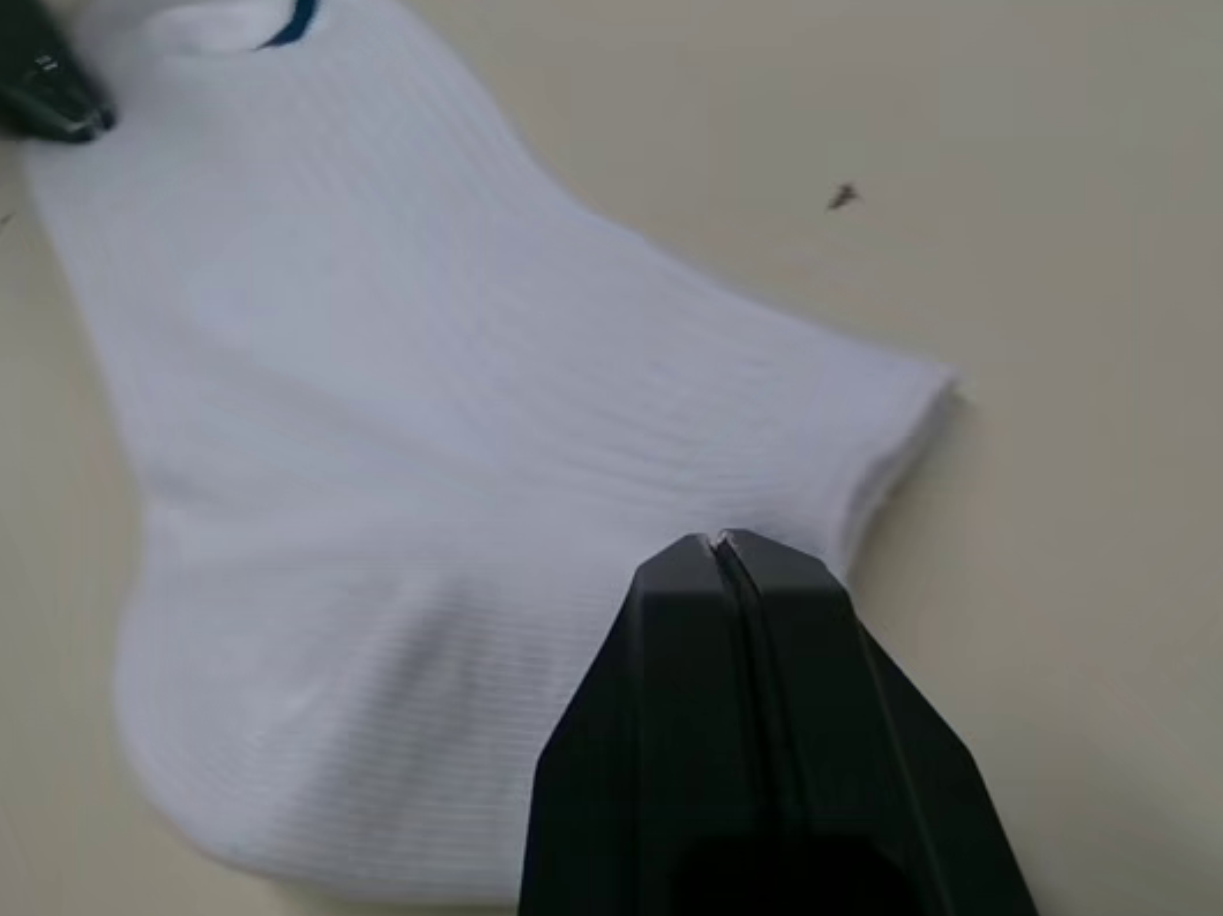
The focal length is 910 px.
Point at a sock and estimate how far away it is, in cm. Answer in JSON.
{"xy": [421, 398], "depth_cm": 12.1}
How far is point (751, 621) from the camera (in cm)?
7.2
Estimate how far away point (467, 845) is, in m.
0.085
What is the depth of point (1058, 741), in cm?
9.2
